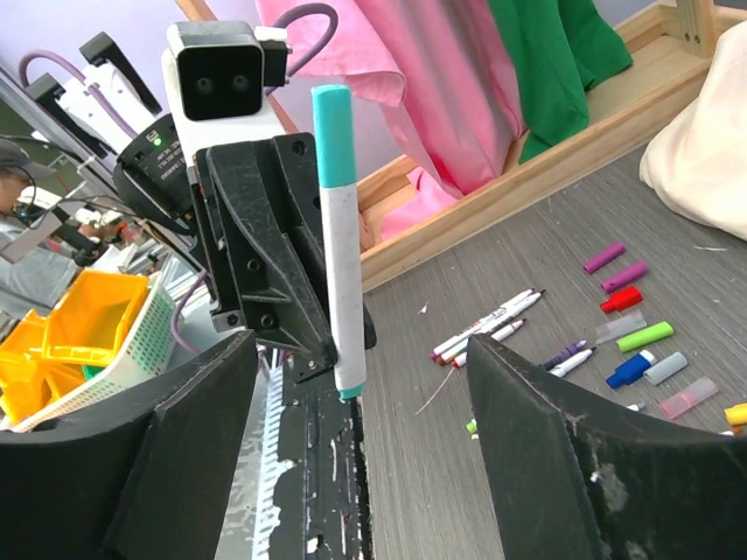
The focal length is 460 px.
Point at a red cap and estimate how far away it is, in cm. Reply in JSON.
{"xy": [628, 296], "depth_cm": 40.9}
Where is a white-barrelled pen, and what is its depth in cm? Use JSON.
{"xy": [579, 361], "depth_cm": 40.0}
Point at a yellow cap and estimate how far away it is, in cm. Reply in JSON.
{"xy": [738, 413], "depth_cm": 30.6}
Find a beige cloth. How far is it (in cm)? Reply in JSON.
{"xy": [693, 163], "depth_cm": 44.1}
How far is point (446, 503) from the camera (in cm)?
38.4
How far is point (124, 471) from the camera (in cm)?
6.7
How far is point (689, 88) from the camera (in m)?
0.534
